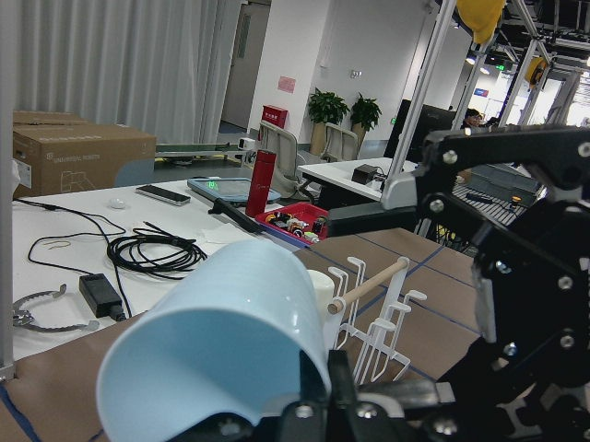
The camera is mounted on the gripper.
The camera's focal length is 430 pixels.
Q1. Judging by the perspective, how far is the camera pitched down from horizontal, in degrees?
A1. about 21°

